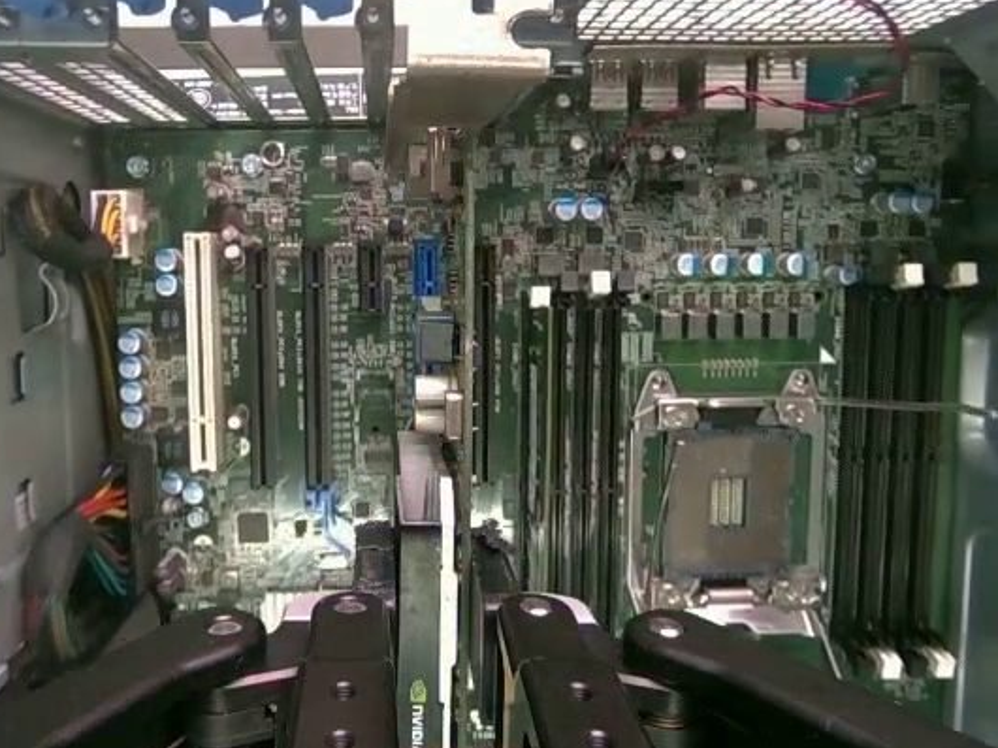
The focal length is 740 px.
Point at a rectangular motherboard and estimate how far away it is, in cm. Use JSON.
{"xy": [667, 336], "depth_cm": 27.4}
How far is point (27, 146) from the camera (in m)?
0.222
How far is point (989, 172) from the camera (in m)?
0.268
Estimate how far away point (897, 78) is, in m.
0.261
